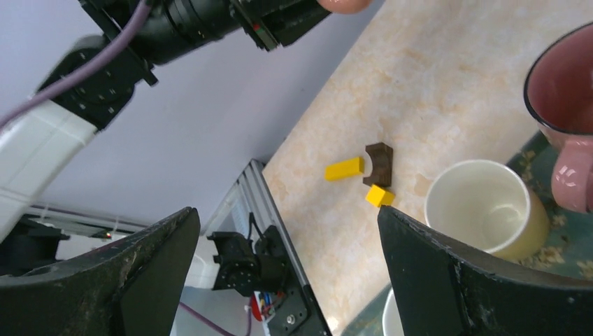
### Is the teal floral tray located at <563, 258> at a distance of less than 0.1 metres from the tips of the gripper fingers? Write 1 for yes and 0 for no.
0

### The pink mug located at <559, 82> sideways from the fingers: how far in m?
right 0.208 metres

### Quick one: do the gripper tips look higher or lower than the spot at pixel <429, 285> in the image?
higher

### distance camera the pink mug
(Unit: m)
~0.232 metres

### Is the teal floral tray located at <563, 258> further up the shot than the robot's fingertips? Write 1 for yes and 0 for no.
0

